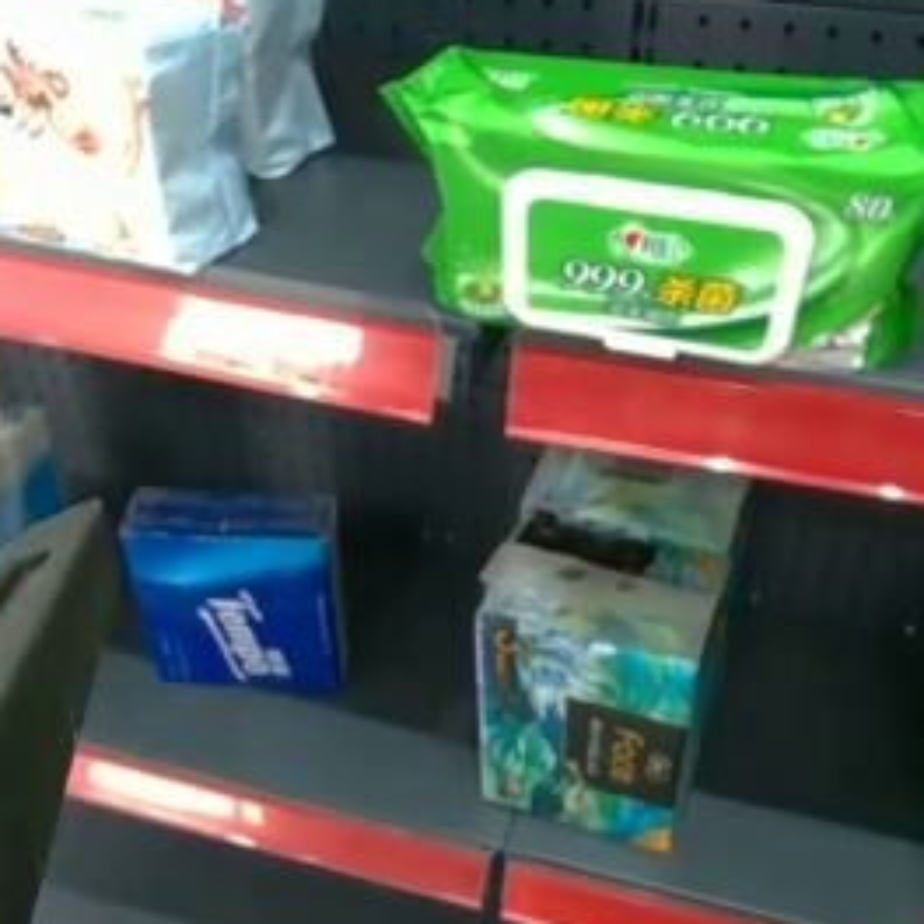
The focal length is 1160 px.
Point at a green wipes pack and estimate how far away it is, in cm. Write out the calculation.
Pixel: (698, 215)
Edges: (677, 356), (698, 73)
Apparent span = sqrt((698 - 677)^2 + (356 - 73)^2) = 284 px
Physical span ≈ 10.5 cm
Depth = focal length * physical span / apparent span = 1160 * 10.5 / 284 = 42.9 cm
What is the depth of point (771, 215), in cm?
41.2
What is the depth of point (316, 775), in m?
0.809
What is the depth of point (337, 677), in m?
0.855
